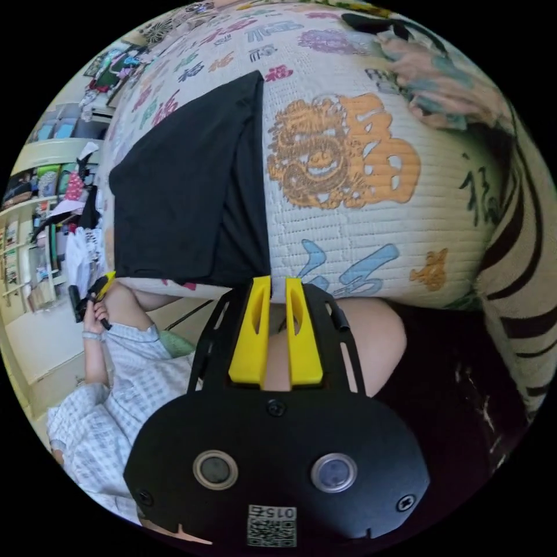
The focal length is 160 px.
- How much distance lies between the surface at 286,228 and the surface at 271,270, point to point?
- ~5.9 centimetres
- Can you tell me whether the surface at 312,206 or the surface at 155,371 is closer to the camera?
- That would be the surface at 312,206.
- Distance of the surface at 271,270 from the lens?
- It's 21.7 centimetres away.
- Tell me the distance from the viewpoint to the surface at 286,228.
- It's about 19.1 centimetres away.
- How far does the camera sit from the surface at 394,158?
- Close to 12.6 centimetres.
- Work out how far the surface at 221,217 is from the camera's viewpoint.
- It's about 21.5 centimetres away.
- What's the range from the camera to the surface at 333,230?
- Roughly 17.3 centimetres.
